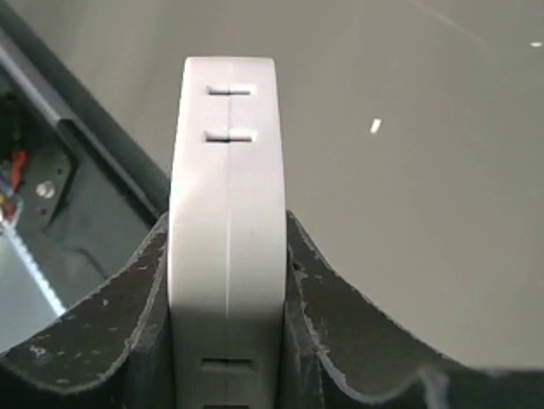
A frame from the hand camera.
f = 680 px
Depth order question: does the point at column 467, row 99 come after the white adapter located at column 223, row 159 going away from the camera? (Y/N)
Y
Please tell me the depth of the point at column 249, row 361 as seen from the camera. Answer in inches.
Somewhere near 2.9 in.
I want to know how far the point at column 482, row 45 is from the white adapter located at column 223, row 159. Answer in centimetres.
23.8 cm
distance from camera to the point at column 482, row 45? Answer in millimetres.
Roughly 313 mm from the viewpoint.
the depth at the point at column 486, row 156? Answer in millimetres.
That's 317 mm.
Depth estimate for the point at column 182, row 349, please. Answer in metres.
Roughly 0.078 m from the viewpoint.
